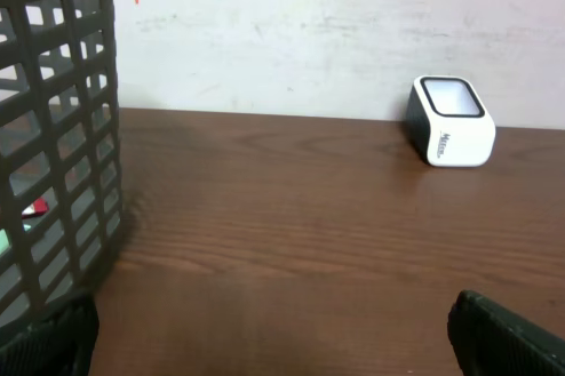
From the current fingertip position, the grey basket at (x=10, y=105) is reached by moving 0.116 meters left, 0.029 meters up and 0.091 meters forward.
